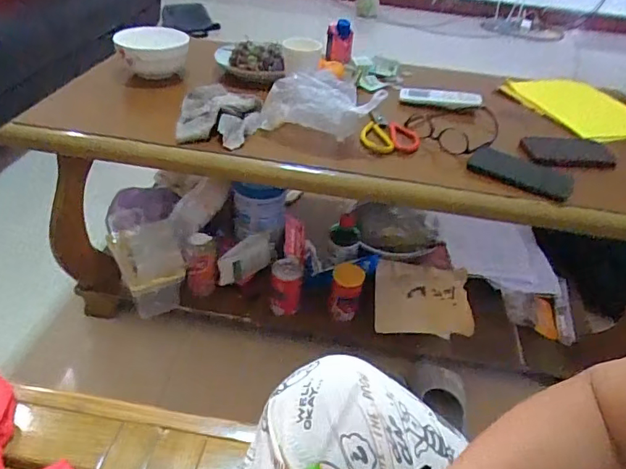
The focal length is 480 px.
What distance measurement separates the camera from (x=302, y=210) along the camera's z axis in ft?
3.835

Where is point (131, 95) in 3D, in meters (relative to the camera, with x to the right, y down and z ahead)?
(-0.366, -0.280, 0.971)

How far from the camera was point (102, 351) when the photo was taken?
3.727 ft

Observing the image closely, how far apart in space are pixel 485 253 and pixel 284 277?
0.500m

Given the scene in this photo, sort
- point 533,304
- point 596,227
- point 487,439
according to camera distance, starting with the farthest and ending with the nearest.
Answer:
point 533,304, point 596,227, point 487,439

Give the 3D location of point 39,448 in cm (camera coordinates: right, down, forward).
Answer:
(-32.0, 25.0, 56.1)

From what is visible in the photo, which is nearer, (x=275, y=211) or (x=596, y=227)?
(x=596, y=227)

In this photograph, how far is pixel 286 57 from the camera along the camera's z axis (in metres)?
0.910

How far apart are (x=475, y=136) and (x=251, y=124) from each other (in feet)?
1.496

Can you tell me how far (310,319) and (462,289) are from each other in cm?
33.5

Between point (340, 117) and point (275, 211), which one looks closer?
point (340, 117)

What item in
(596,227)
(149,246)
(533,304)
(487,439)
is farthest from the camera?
(533,304)

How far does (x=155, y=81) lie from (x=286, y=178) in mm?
398

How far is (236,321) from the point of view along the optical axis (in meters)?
1.017

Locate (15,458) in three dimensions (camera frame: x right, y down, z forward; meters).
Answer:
(-0.338, 0.255, 0.546)

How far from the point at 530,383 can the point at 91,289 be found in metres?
0.950

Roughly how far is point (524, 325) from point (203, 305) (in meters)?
0.703

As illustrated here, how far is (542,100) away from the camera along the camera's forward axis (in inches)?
46.26

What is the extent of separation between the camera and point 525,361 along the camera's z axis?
966 millimetres

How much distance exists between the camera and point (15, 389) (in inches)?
24.27

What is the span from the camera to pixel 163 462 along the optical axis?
1.833 ft

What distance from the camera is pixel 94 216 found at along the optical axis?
53.90 inches

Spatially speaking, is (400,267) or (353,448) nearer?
(353,448)
